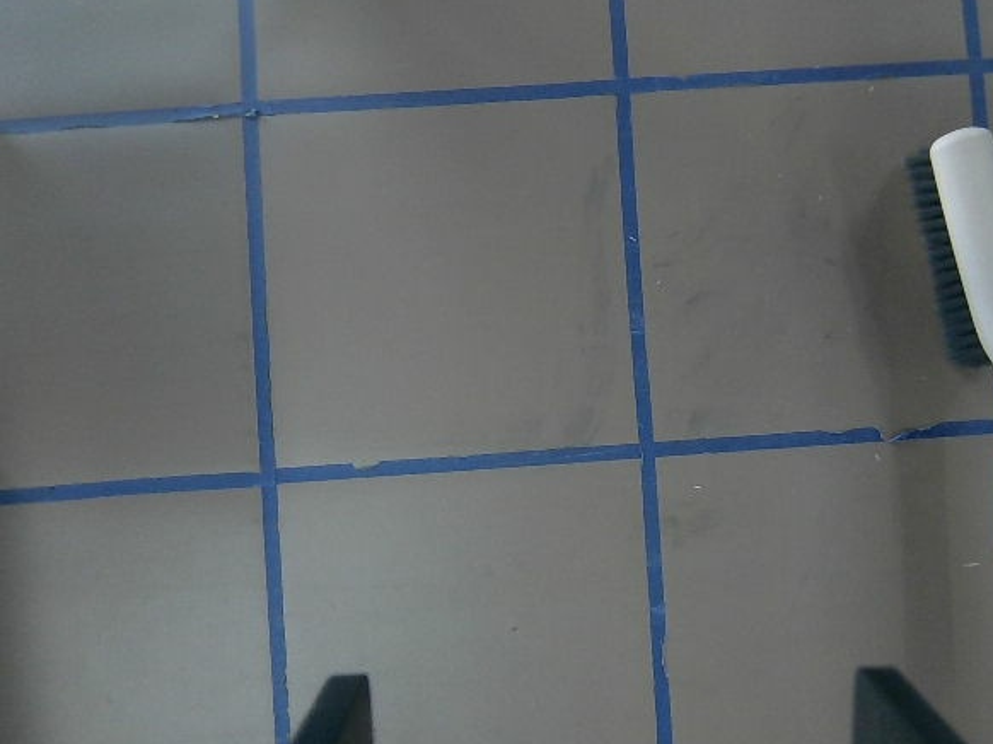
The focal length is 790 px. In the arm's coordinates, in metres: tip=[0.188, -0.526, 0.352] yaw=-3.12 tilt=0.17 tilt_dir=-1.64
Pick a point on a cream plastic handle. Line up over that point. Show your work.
Cream plastic handle: at (980, 219)
Going straight down, the gripper lands at: (563, 535)
Error right in the picture ≈ 0.249 m
Error up in the picture ≈ 0.186 m
Picture right, in the arm's axes = (cos(yaw), sin(yaw)) = (cos(-3.12), sin(-3.12)) = (-1.000, -0.022)
Picture up, in the arm's axes = (-sin(yaw), cos(yaw)) = (0.022, -1.000)
Move = error right · picture right + error up · picture up = 0.249 · (-1.000, -0.022) + 0.186 · (0.022, -1.000) = (-0.245, -0.191) m
Goal = tip + move = (0.188, -0.526) + (-0.245, -0.191) = (-0.057, -0.717) m
Distance to move = √((-0.245)² + (-0.191)²) = 0.311 m
Lined up already (within 0.02 m)? 0.311 ≥ 0.02, so no
